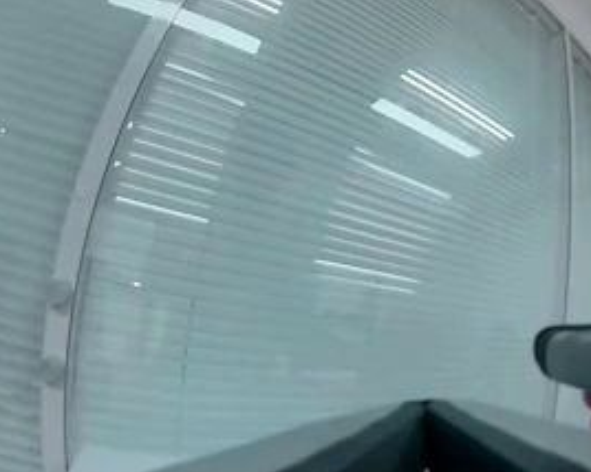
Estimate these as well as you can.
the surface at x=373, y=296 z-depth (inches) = 25
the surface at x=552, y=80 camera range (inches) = 36
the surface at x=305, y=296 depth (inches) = 23
